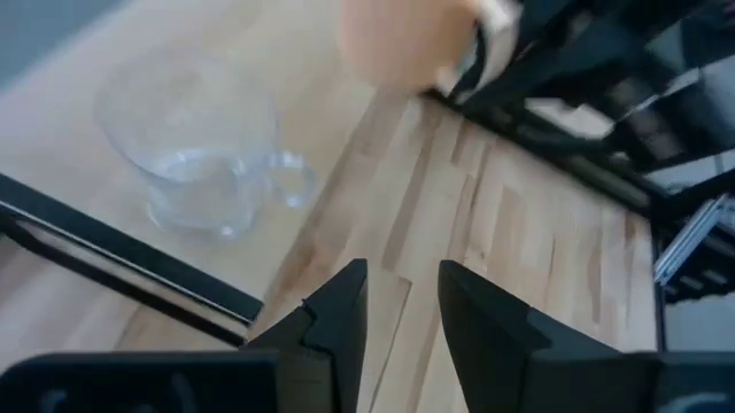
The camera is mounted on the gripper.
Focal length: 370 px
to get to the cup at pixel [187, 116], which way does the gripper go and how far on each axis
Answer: left 13.9 cm, up 2.9 cm and forward 17.0 cm
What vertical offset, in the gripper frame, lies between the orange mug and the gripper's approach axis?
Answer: up 7.3 cm
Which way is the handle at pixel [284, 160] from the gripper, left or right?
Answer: left
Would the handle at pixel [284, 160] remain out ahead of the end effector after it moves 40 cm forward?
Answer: no
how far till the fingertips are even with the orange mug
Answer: about 11.3 cm
